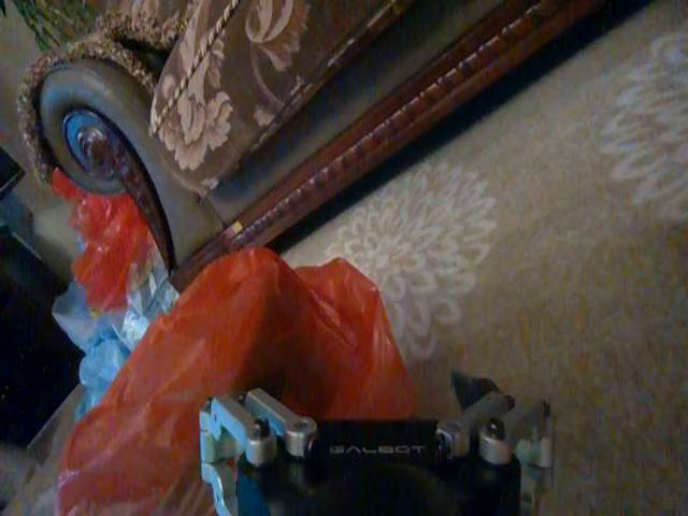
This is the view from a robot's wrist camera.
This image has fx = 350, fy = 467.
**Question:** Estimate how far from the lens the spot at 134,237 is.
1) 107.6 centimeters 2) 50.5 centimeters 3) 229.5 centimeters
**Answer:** 1)

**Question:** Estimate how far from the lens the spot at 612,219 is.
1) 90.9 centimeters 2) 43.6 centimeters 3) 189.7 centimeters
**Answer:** 2)

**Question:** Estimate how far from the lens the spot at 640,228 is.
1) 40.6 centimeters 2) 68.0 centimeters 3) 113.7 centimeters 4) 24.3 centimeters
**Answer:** 1)

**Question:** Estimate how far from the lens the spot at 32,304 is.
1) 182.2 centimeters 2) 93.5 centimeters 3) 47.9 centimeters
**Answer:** 1)

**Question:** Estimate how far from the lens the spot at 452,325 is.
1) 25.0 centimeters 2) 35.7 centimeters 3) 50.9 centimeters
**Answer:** 3)

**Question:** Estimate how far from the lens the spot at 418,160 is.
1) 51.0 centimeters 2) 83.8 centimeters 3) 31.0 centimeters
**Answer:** 2)

